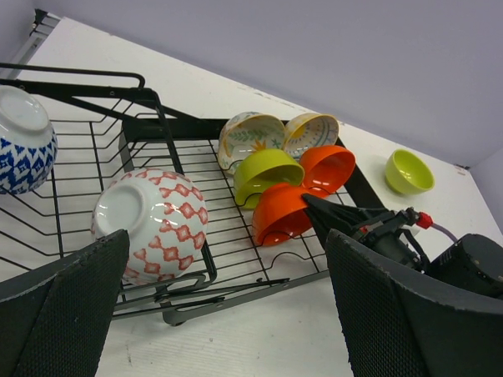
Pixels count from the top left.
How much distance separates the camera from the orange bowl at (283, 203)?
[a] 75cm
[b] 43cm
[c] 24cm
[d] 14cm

b

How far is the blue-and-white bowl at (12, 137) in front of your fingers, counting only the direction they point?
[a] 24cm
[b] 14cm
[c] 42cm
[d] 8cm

b

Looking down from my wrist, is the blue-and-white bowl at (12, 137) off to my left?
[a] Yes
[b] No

a

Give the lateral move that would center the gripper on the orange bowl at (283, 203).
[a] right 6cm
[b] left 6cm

a

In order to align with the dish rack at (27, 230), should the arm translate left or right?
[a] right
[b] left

b

